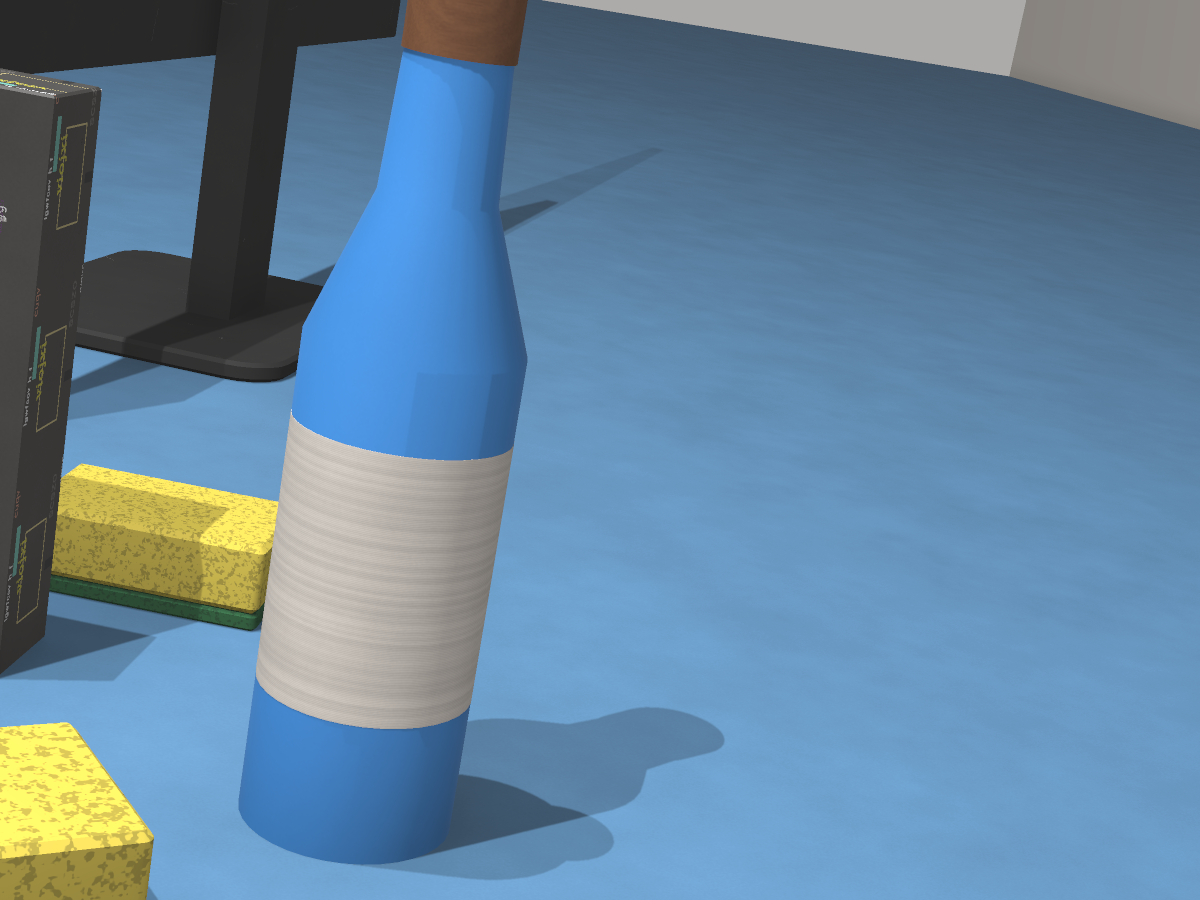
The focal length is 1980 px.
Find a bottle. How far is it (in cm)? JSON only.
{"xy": [395, 472], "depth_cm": 50.4}
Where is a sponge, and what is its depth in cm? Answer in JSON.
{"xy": [163, 546], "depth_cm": 67.3}
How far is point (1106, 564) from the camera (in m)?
0.94
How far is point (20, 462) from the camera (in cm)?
59.0
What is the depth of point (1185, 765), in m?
0.71
